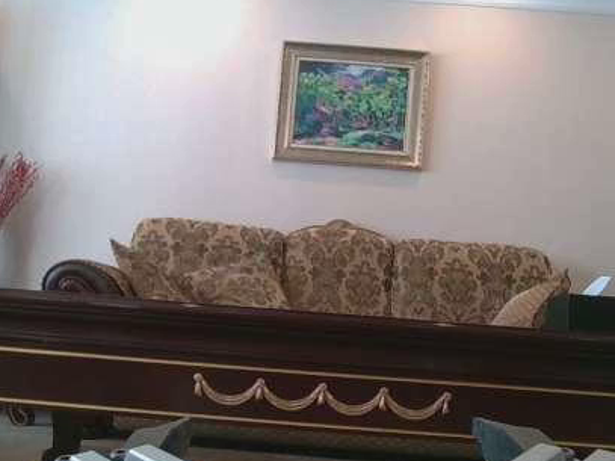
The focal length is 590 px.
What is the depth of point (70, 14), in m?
3.279
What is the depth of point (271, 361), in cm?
105.9
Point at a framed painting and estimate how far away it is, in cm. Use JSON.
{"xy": [351, 100], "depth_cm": 321.9}
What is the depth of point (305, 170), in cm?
321.8
